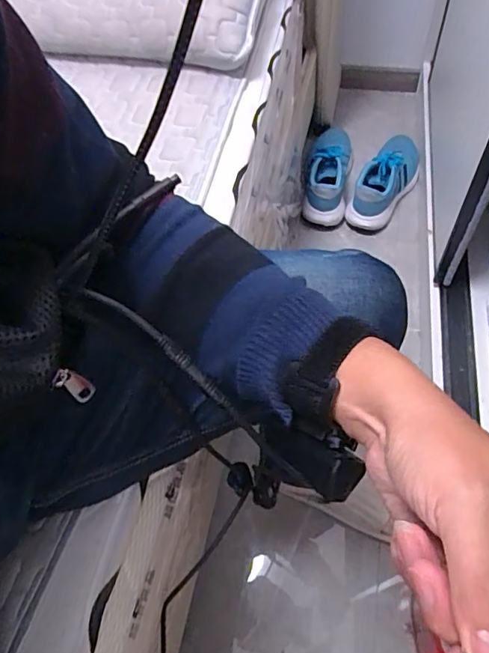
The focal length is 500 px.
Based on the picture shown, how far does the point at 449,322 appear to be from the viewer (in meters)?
0.943

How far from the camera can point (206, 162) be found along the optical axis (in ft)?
2.177

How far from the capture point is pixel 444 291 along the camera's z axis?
3.114 feet

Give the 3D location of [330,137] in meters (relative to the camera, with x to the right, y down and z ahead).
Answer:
(0.215, -0.473, 1.225)

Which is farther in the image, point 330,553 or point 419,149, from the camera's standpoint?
point 419,149

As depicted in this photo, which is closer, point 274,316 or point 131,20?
point 274,316

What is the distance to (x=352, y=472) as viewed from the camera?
1.081ft

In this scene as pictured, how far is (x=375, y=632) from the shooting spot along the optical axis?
2.657 ft

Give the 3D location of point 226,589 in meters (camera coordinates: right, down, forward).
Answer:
(-0.028, 0.431, 0.857)

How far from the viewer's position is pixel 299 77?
102.0 cm

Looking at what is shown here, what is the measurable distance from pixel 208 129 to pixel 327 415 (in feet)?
1.707

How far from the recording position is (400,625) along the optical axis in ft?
2.630

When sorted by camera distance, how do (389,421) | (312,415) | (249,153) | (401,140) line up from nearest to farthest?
(389,421), (312,415), (249,153), (401,140)

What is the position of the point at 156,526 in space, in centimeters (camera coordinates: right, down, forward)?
(-8.4, 19.1, 50.0)

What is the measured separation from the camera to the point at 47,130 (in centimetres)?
27.8

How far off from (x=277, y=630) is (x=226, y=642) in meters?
0.082

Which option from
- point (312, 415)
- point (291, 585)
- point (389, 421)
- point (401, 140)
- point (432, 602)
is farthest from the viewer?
point (401, 140)

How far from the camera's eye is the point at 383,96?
1.437 meters

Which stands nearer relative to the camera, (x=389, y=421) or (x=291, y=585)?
(x=389, y=421)

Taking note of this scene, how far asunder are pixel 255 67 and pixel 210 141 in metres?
0.160

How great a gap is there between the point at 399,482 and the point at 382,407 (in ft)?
0.140

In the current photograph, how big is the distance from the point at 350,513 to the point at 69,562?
51.1cm

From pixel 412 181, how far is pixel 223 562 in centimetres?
96.2
